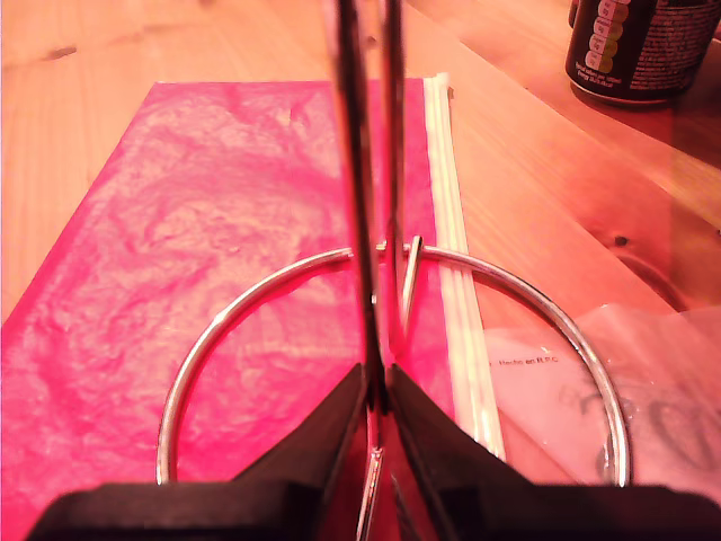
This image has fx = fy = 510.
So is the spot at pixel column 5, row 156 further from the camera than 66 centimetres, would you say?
no
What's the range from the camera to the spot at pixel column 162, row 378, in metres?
0.170 metres
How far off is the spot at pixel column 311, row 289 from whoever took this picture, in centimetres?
19.3 centimetres
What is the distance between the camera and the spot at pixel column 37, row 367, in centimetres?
17.5 centimetres
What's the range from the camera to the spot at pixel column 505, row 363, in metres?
0.167 metres
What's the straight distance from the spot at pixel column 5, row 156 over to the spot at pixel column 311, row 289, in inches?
7.8 inches
